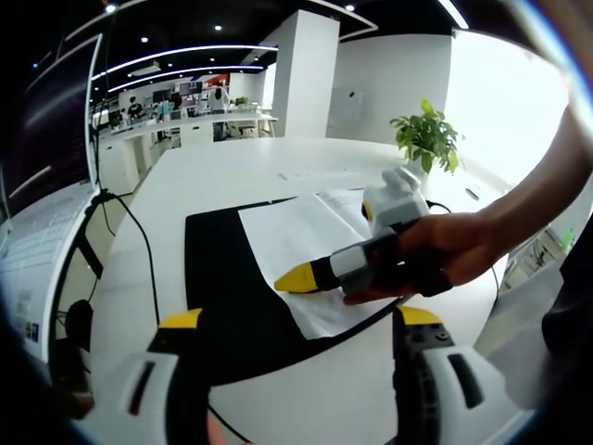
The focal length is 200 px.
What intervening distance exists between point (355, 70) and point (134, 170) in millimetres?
3877

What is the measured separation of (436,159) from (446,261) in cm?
87.4

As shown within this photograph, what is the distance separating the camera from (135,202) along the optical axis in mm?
386

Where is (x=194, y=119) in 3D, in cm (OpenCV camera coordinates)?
(-145.4, -143.7, 214.6)

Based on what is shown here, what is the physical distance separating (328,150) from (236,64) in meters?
6.99

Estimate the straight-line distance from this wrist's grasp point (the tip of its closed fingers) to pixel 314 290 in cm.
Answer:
9.7

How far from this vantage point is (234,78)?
527.9 centimetres

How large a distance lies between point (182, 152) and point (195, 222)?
624 mm

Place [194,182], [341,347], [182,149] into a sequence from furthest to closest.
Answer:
1. [182,149]
2. [194,182]
3. [341,347]

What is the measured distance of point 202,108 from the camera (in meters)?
3.62

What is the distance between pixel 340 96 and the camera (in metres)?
3.03

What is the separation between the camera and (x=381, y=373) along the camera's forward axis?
0.509ft

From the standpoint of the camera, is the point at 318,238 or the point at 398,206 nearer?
the point at 398,206

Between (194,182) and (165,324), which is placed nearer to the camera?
(165,324)

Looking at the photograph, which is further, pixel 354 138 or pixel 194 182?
pixel 354 138

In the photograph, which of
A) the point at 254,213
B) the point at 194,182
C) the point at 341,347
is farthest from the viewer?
the point at 194,182

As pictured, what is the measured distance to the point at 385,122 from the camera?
2.50 meters

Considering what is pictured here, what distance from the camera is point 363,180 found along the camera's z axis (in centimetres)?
60.9

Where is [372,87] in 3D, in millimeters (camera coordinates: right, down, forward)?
(1190, -2210, 2471)

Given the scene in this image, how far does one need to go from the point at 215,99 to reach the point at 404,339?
15.909 ft

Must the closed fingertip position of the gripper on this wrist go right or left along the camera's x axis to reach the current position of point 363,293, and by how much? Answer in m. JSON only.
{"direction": "right", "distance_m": 0.068}

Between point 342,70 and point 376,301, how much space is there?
4.03m

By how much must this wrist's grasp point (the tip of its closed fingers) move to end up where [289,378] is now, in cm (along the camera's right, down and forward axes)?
(-1.3, 10.0, 3.7)

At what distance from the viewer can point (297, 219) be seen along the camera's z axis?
1.246 feet

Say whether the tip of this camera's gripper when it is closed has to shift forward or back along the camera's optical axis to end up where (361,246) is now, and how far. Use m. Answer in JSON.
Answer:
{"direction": "forward", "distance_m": 0.067}

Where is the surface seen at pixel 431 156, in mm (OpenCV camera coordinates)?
(603, -304, 706)

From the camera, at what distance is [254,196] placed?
0.45m
